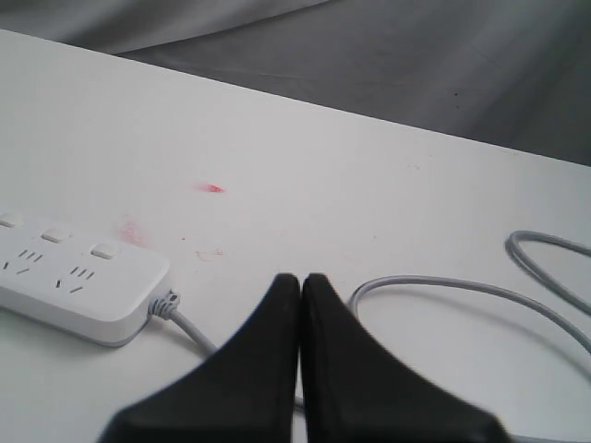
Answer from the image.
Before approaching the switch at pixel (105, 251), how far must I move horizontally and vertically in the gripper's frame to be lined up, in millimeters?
It's 136 millimeters left and 76 millimeters down in the gripper's frame.
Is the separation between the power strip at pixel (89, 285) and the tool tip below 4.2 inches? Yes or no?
no
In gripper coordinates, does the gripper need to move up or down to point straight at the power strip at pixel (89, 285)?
You'd move down.
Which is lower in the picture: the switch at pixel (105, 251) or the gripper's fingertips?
The gripper's fingertips are lower in the picture.
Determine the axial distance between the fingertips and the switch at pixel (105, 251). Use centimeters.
20 centimeters forward.
